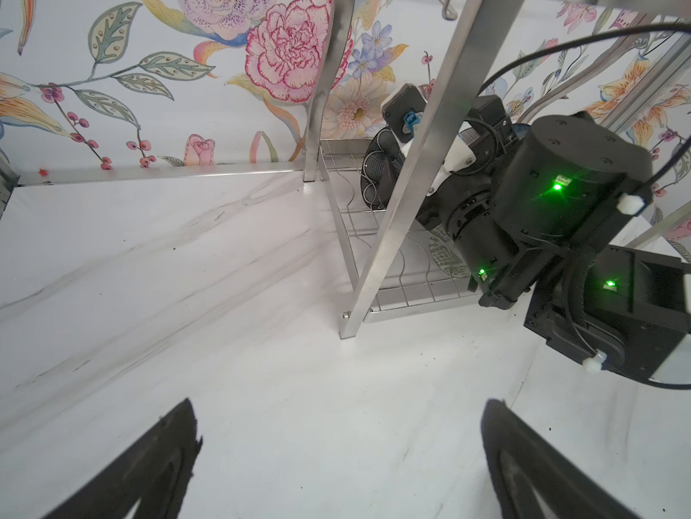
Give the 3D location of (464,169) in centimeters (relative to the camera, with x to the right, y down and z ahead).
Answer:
(11.1, -7.9, 27.3)

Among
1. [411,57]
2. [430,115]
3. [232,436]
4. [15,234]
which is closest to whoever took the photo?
[430,115]

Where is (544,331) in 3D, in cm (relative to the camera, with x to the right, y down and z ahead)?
(15.0, 5.0, 22.4)

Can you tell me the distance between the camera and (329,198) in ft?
1.56

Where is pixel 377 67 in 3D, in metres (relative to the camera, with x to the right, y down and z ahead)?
(0.051, -0.295, 0.472)

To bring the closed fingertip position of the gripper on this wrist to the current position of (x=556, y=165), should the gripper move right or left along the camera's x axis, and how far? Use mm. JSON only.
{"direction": "right", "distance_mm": 122}

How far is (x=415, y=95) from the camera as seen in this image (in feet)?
0.76

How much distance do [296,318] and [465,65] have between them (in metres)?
0.31

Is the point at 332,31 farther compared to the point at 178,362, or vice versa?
the point at 178,362

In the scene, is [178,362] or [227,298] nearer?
[178,362]

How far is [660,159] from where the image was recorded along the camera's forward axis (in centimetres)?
64.9

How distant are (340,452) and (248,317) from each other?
17.7 cm

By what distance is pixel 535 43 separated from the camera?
1.705ft

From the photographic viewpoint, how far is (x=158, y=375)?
12.38 inches

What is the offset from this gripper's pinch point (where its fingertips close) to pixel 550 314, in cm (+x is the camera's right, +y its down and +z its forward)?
(15.1, -1.2, 11.9)

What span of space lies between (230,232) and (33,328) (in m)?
0.23

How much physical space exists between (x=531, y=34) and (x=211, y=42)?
52.9cm

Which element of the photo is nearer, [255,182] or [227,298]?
[227,298]

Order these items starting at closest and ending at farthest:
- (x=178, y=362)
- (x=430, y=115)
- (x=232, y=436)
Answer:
1. (x=430, y=115)
2. (x=232, y=436)
3. (x=178, y=362)

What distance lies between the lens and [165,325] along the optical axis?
341 mm

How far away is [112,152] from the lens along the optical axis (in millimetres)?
447

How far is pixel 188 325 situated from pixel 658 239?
2.821 ft

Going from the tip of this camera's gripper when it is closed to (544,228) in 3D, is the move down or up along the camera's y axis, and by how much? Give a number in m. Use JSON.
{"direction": "up", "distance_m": 0.068}

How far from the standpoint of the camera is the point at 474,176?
26.6cm

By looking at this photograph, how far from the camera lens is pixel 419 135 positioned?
0.513ft

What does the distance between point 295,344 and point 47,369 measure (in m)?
0.26

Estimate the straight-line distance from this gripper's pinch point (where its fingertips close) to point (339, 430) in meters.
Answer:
0.26
